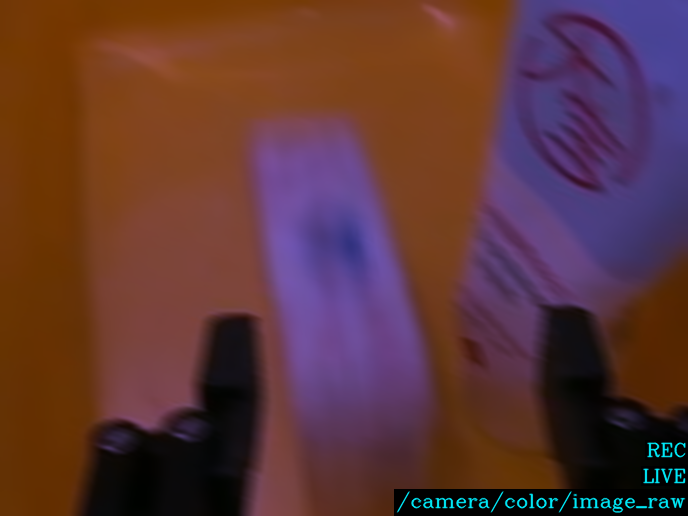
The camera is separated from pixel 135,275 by 0.341 m.
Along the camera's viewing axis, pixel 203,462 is 0.148 m out.
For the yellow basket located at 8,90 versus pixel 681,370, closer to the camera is pixel 681,370.
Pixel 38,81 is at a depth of 0.341 m.
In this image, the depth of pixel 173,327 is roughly 0.331 m.
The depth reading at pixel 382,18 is 0.381 m.
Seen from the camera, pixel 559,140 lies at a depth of 0.195 m.
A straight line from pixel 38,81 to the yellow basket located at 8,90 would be 0.032 m long.
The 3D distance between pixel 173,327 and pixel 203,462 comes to 0.187 m.
